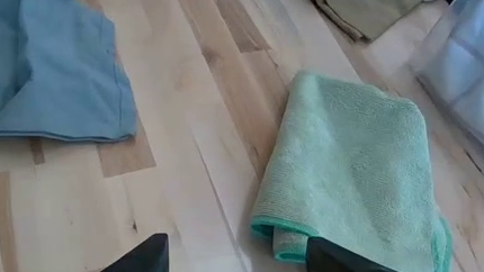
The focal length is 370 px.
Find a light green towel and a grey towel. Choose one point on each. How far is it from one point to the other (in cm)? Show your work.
Light green towel: pixel (348, 191), depth ≈ 31.2 cm
Grey towel: pixel (0, 50), depth ≈ 31.2 cm
Gap in the image plane ≈ 32.3 cm
Depth gap = 31.2 − 31.2 = 0.0 cm
Total distance = √(gap in the image plane² + depth gap²) = √(32.3² + 0.0²) = 32.3 cm
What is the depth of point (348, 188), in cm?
31.4
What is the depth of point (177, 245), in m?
0.299
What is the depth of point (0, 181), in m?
0.292
